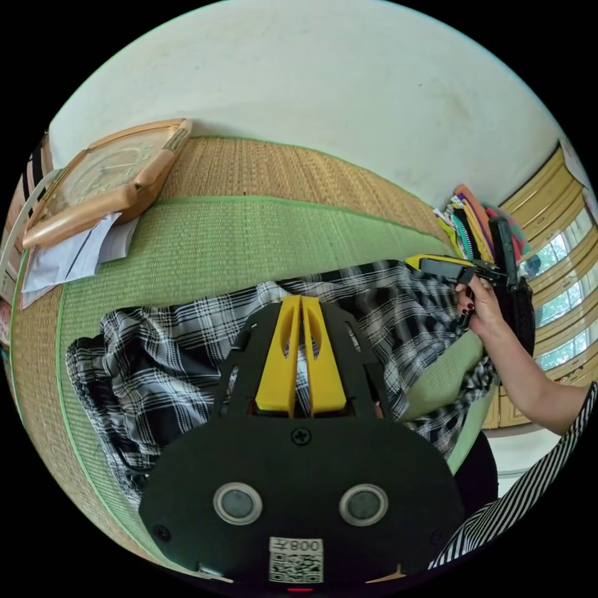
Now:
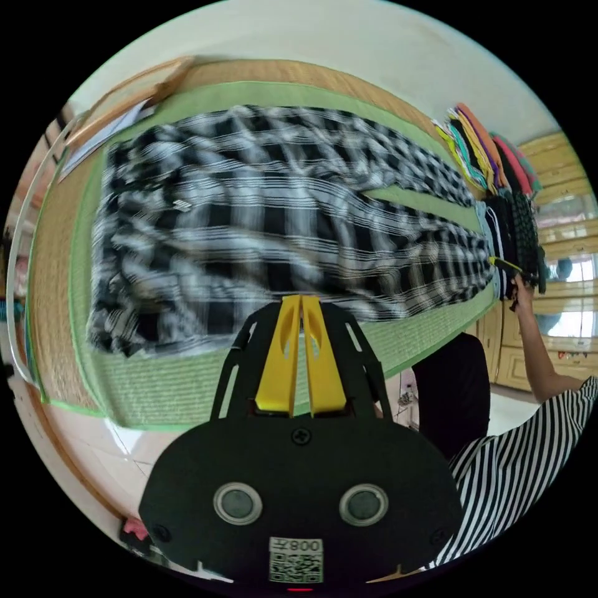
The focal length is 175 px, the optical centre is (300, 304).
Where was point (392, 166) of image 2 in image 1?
[432, 336]
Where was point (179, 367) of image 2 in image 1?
out of view
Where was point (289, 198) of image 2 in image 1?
hidden
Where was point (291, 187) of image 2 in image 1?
hidden
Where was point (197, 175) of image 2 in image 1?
hidden
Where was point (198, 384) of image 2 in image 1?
out of view
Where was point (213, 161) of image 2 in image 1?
hidden
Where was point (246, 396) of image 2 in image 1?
on the gripper
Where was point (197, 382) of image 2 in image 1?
out of view
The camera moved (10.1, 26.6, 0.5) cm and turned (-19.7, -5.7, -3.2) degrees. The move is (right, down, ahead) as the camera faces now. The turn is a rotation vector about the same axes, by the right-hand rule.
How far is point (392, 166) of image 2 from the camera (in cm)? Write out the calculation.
Match in image 1: (432, 336)
Lens distortion: too large to triangulate
Depth ~ 26.5 cm
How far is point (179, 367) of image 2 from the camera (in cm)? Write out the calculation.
Match in image 1: out of view, so can't triangulate
Depth ~ 16.9 cm
